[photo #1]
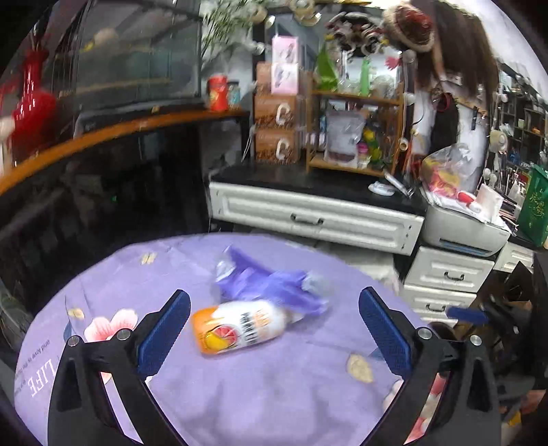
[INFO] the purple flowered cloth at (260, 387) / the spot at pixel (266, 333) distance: 3in
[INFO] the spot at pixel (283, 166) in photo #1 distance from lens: 34in
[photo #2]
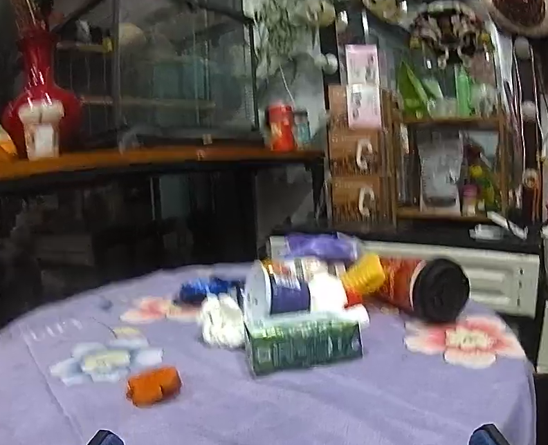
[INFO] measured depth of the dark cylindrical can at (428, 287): 19in
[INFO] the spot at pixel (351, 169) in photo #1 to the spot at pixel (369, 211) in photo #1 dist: 8in
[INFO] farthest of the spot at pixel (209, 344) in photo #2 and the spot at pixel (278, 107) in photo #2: the spot at pixel (278, 107) in photo #2
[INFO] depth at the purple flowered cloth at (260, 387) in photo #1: 8in
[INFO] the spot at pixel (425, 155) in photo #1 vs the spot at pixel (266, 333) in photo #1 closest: the spot at pixel (266, 333) in photo #1
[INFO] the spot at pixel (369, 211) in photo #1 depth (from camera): 24in
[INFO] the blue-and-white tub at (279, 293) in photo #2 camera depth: 18in
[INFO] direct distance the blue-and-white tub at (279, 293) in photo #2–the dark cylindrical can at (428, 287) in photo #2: 7in
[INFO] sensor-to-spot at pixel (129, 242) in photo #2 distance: 72in
